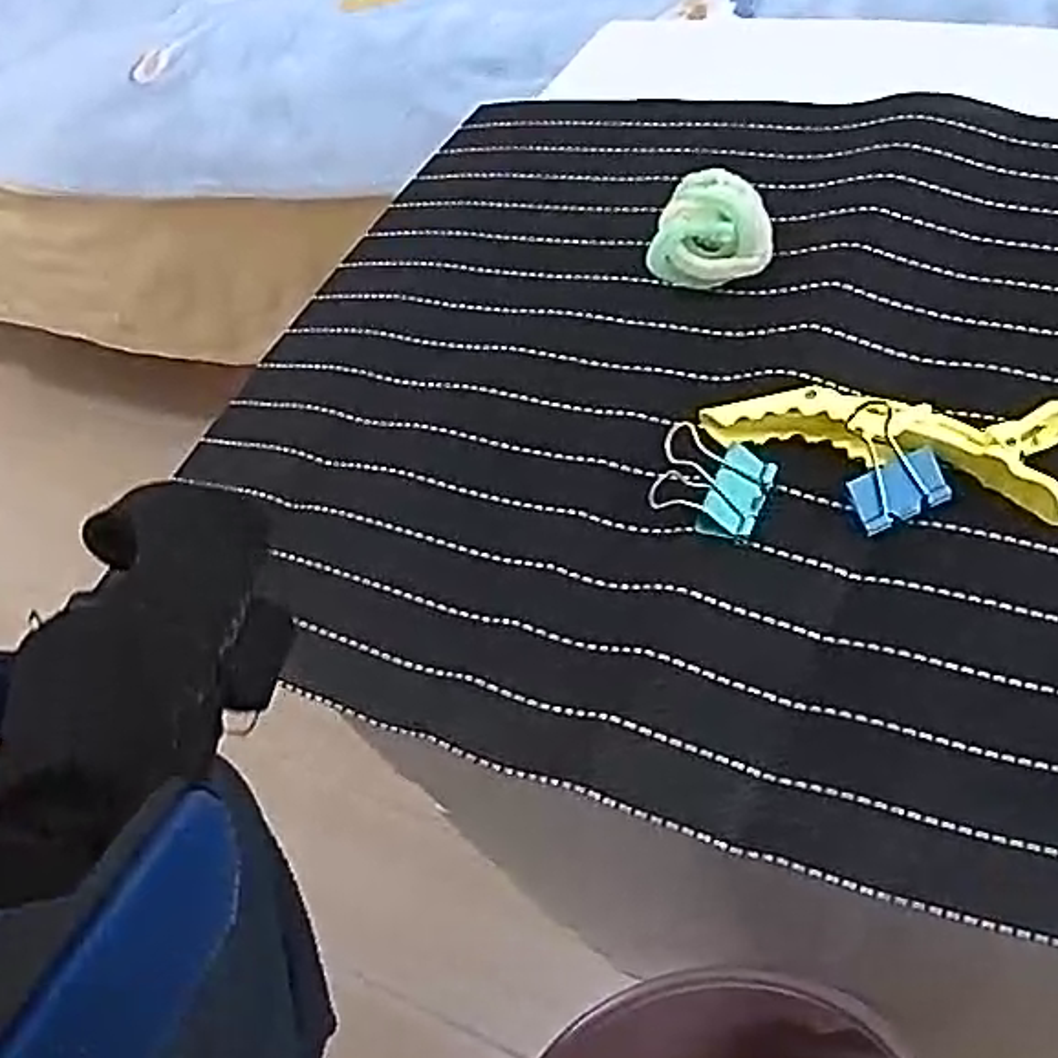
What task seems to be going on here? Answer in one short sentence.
A gripper seems to be getting ready to pick up or sort small items on a table.
Give your best guess for how wide the green wad seen at (711,229) is. In m, please.
The green wad seen at (711,229) has a width of 0.040 meters.
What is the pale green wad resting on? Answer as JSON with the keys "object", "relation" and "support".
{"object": "pale green wad", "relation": "on", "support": "black cloth with white dashed stripes"}
Between the green wad seen at (711,229) and the yellow clip seen at (903,427), which is at greater depth?
Of the green wad seen at (711,229) and the yellow clip seen at (903,427), the more distant from the viewpoint is the green wad.
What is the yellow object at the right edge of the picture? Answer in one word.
Clip
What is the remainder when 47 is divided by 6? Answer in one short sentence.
The remainder is 5.
